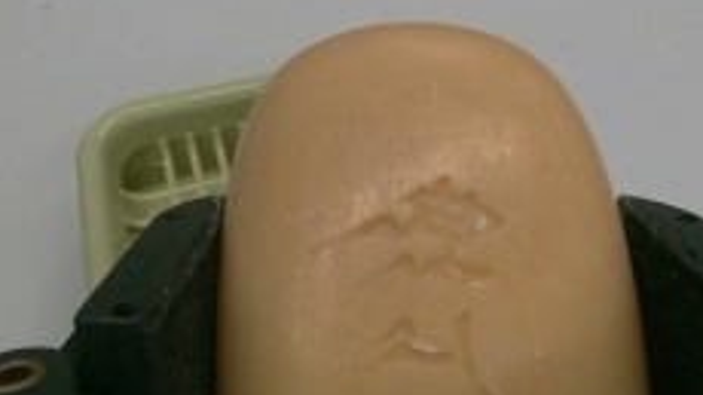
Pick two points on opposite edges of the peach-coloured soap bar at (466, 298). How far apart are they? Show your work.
Physical span ≈ 5.3 cm
Edges: (221, 298), (634, 298)
Span in pixels = 634 - 221 = 413 px
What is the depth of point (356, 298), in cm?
7.7
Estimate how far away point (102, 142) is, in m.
0.205
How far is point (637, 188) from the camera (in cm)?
24.0
